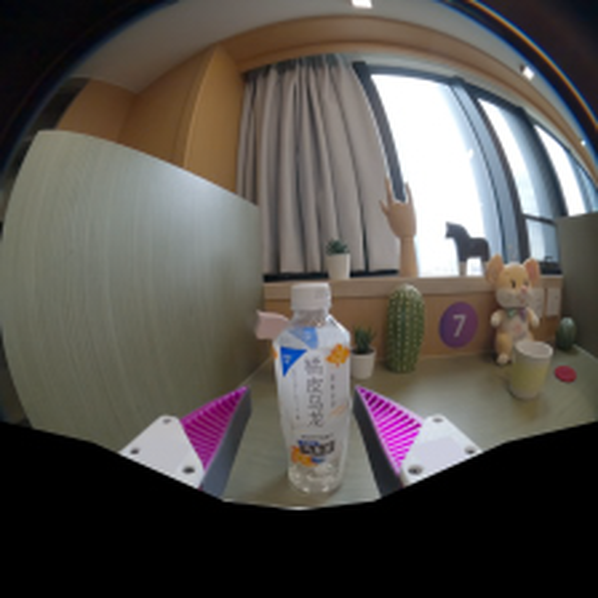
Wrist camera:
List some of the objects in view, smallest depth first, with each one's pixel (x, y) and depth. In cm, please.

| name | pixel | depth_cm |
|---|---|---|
| clear plastic bottle | [313, 375] | 15.8 |
| green cactus | [404, 308] | 43.6 |
| small potted plant | [361, 359] | 45.0 |
| black horse figurine | [468, 246] | 50.8 |
| small potted plant | [337, 254] | 55.5 |
| wooden hand model | [401, 220] | 57.1 |
| gray curtain | [311, 158] | 79.2 |

